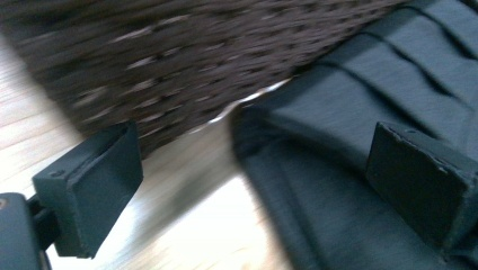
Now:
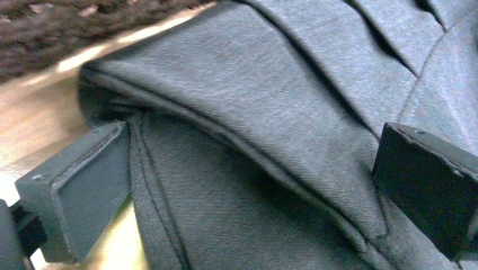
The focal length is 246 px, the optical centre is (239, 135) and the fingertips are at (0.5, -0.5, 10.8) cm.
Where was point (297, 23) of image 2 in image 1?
[372, 75]
